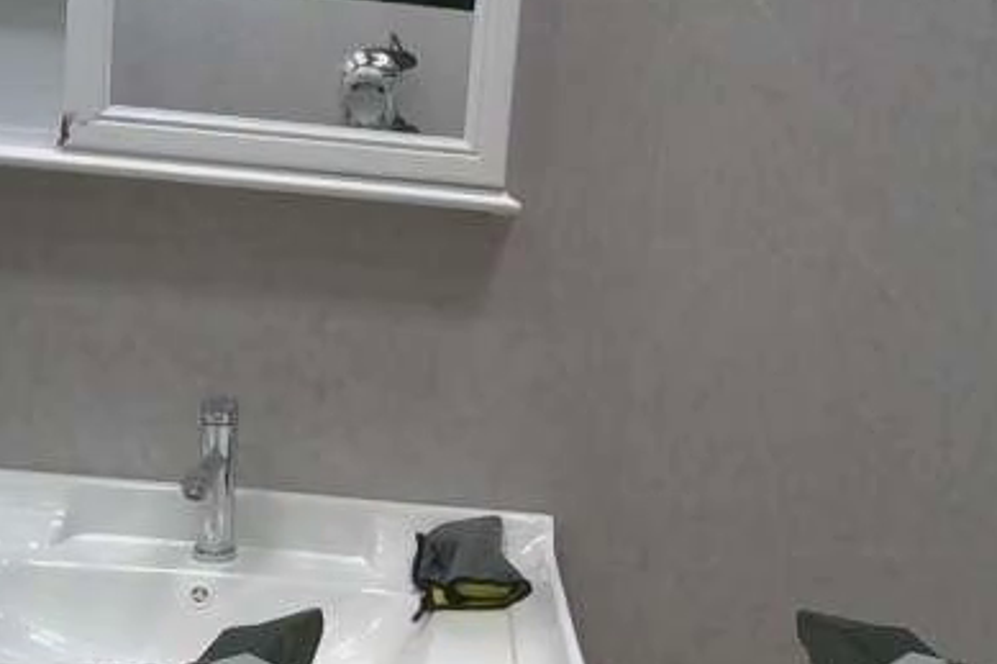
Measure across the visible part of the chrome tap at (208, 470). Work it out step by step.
Real span ≈ 19.3 cm
Endpoints: (206, 560), (210, 398)
Apparent span = sqrt((210 - 206)^2 + (560 - 398)^2) = 162 px
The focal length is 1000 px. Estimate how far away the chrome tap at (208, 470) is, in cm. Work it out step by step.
Distance = focal length * real span / apparent span = 1000 * 19.3 / 162 = 119.1 cm
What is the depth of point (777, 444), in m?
1.229
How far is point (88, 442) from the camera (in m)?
1.197
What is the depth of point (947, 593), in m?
1.268
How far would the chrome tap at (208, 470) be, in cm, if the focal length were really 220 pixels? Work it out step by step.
Distance = focal length * real span / apparent span = 220 * 19.3 / 162 = 26.2 cm
